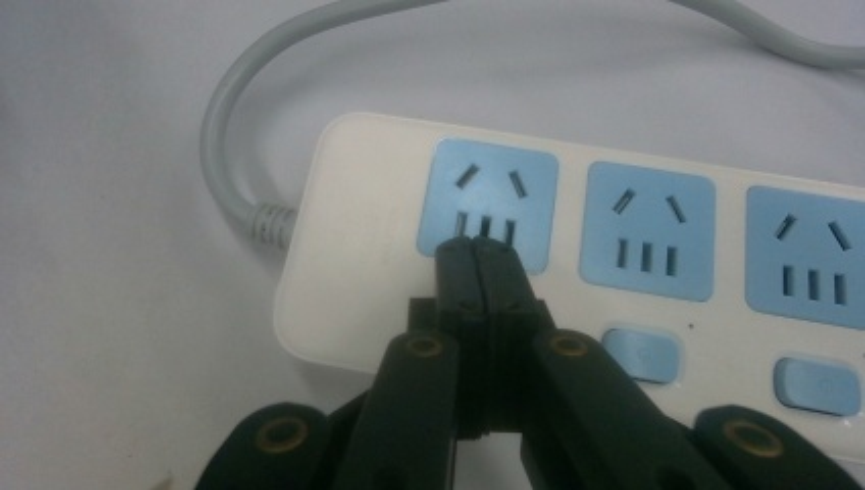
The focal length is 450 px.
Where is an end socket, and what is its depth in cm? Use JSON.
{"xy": [486, 211], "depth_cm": 11.9}
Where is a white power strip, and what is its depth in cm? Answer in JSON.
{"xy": [358, 268], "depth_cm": 11.6}
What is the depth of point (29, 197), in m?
0.154
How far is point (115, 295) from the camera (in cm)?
14.5
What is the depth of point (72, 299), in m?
0.145
